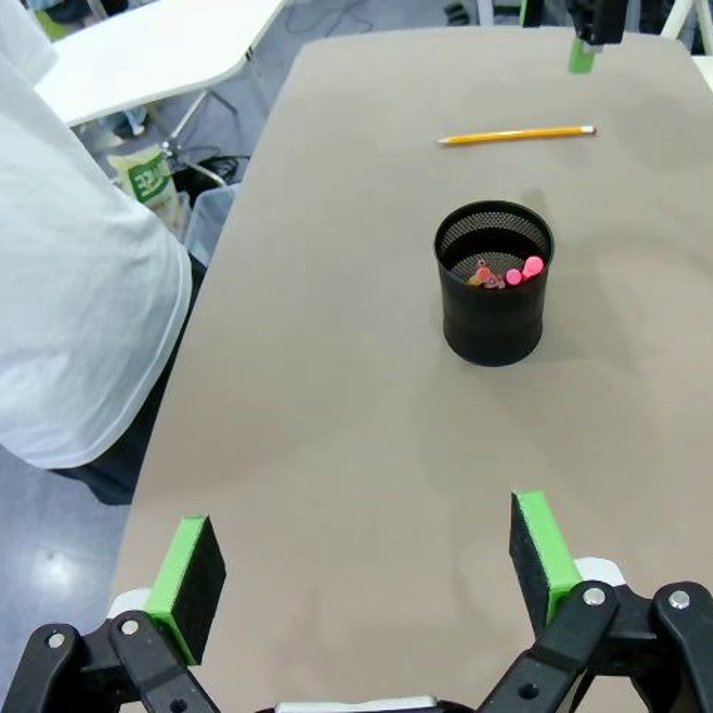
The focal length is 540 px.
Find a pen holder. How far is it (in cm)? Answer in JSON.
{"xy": [490, 326], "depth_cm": 37.1}
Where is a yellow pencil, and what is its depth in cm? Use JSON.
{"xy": [556, 132], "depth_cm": 53.2}
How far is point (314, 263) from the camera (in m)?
0.509
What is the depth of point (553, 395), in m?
0.394
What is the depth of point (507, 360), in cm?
40.9
